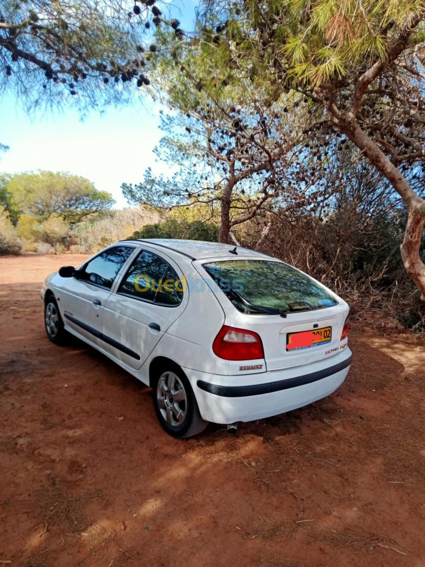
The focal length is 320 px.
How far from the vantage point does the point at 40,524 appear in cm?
187

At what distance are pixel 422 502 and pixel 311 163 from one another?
6.55m

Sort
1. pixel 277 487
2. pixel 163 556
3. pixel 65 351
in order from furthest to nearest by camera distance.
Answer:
pixel 65 351 → pixel 277 487 → pixel 163 556

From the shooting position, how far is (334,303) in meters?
2.99

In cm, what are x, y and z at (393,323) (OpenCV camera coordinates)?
(322, 70, 573)

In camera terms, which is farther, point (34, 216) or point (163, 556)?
point (34, 216)

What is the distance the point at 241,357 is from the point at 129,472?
115 centimetres

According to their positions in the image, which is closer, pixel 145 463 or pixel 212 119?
pixel 145 463

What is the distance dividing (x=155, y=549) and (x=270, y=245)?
7143 millimetres

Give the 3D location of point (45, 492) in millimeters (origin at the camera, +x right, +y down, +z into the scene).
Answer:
(-1086, 1355, 2092)

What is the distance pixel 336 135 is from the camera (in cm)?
679

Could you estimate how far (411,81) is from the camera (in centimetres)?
627

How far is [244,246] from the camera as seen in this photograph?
9.59 metres

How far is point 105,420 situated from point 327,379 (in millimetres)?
1972

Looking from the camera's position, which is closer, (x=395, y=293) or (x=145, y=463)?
(x=145, y=463)

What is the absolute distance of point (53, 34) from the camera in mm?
3818

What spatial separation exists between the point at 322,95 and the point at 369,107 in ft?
5.52

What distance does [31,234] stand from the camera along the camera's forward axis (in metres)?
21.1

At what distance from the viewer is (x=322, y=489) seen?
2.22m

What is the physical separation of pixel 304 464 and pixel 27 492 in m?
1.93

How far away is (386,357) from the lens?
4699 mm

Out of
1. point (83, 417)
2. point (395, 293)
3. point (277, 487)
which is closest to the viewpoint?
point (277, 487)

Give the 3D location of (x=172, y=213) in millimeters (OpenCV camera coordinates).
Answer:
(-1377, -2416, 11188)
